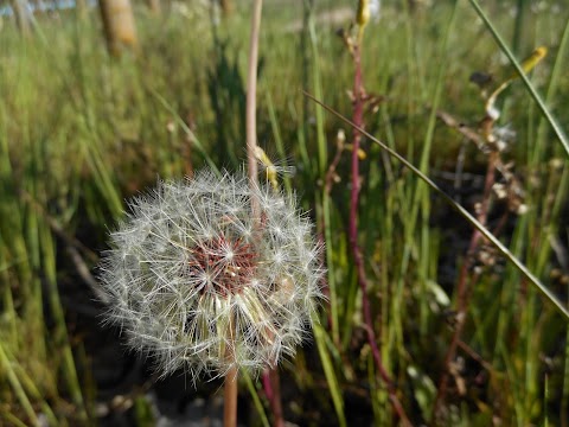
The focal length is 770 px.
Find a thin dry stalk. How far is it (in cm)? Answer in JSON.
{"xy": [464, 274], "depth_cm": 21.2}
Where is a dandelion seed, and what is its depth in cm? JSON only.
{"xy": [212, 276], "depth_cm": 16.0}
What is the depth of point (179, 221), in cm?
17.2
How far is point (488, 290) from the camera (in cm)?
25.7
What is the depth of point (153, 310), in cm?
16.5
